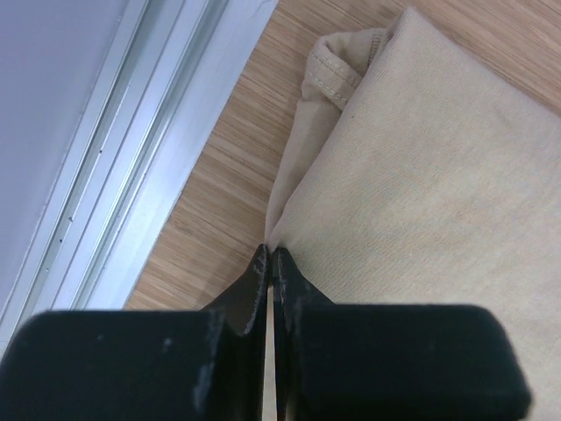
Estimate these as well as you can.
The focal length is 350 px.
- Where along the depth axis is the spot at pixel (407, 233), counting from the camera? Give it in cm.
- I'd say 14.7 centimetres.
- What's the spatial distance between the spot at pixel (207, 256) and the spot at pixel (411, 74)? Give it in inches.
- About 4.7 inches, straight-line.
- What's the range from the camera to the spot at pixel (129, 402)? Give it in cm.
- I'd say 2.9 centimetres.
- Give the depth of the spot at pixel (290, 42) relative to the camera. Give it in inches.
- It's about 5.6 inches away.
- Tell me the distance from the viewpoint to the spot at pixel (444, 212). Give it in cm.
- Roughly 14.6 centimetres.
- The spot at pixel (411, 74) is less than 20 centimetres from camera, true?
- yes
